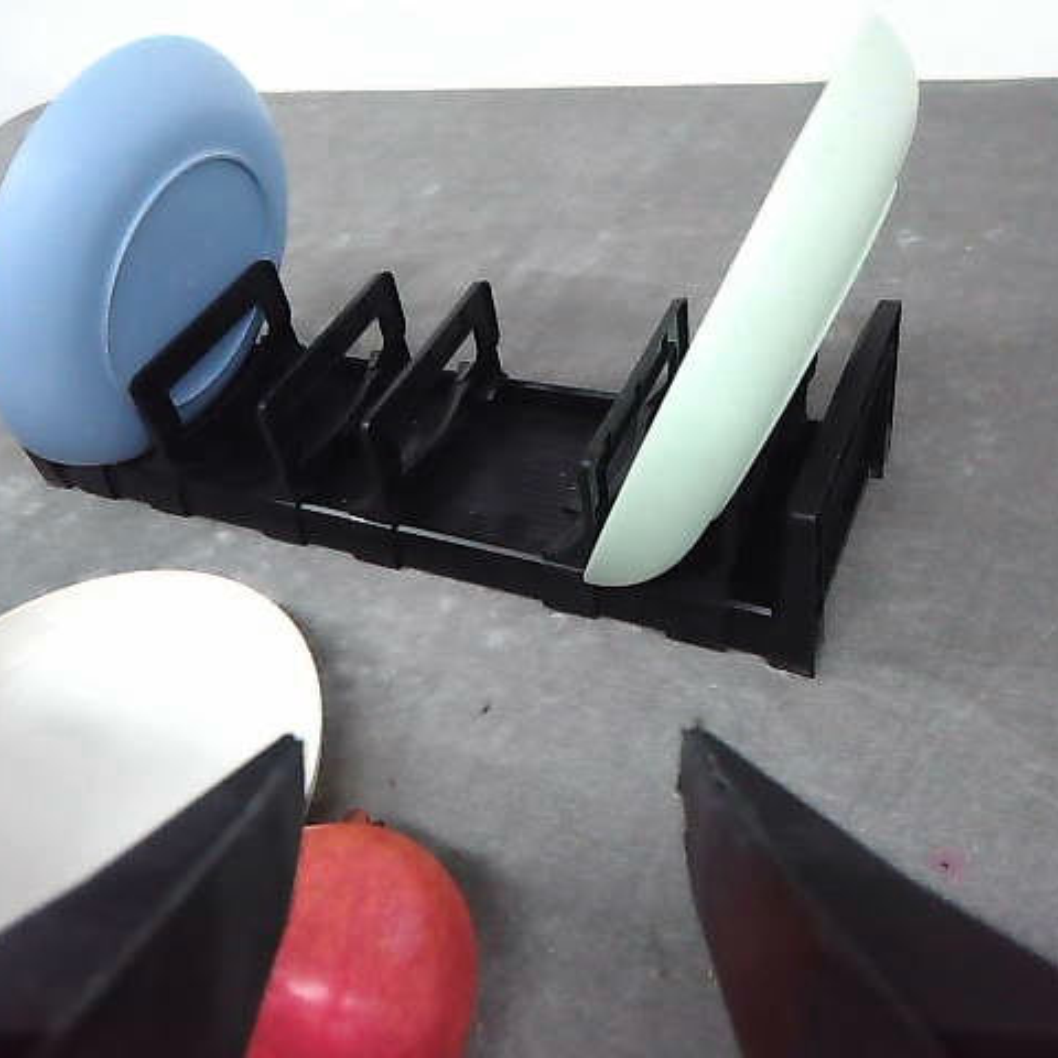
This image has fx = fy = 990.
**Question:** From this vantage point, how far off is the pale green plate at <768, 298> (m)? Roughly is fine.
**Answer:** about 0.24 metres

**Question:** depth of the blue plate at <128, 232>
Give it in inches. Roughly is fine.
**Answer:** about 16 inches

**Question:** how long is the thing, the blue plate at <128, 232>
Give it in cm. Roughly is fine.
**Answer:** about 17 centimetres

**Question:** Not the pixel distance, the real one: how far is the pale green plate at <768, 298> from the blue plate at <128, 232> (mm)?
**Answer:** about 265 millimetres

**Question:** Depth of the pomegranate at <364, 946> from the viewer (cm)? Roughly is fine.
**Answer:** about 25 centimetres

